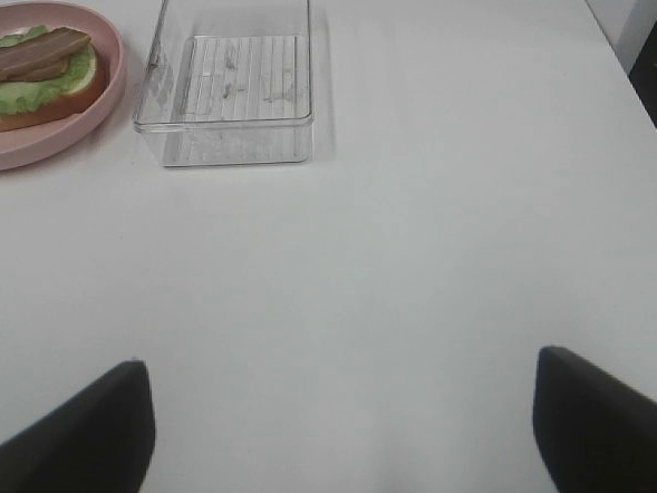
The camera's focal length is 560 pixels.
1. How would you describe where the bread slice is, relative to the fingers, on all three gripper axes?
Left: 0.213 m / up: 0.017 m / forward: 0.383 m.
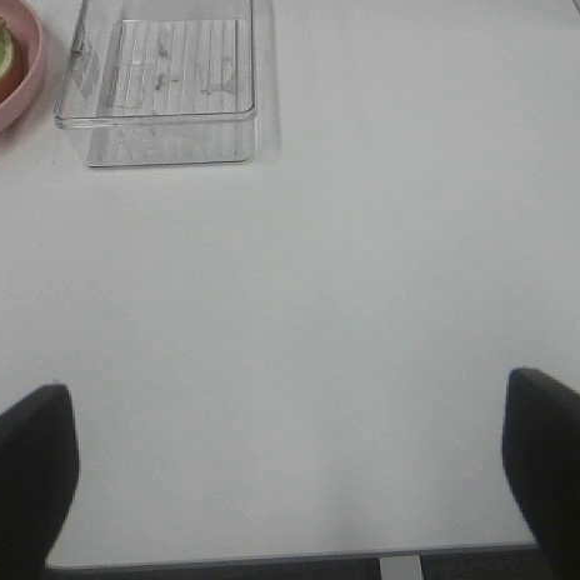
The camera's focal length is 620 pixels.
2. How would you describe where the bread slice is, relative to the fingers, on all three gripper axes?
Left: 0.203 m / up: 0.025 m / forward: 0.390 m.
